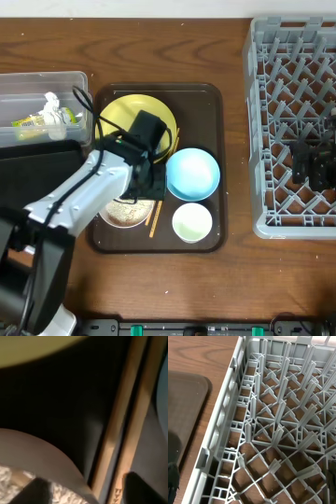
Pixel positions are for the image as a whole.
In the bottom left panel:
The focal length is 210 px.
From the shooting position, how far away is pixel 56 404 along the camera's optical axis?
10.8cm

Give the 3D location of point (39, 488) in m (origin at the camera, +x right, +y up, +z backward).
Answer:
(-0.018, -0.027, -0.082)

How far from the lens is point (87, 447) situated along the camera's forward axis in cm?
12.0

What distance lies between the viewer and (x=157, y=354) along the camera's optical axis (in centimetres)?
10.1

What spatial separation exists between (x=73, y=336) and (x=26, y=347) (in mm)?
23

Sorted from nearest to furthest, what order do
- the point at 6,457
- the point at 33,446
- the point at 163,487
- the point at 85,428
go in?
the point at 6,457
the point at 33,446
the point at 85,428
the point at 163,487

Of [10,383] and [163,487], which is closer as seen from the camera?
[10,383]

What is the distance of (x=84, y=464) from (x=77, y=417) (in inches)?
1.20

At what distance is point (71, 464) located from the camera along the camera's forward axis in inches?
4.24

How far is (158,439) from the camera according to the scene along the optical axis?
0.12 meters

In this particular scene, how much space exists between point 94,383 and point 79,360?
0.045 feet

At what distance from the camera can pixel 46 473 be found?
0.07m

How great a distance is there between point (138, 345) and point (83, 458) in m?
0.07

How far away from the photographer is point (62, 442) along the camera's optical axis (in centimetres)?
11.7

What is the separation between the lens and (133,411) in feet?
0.37

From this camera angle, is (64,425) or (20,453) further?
(64,425)

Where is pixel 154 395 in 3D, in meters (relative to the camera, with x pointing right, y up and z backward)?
(0.039, 0.013, -0.112)

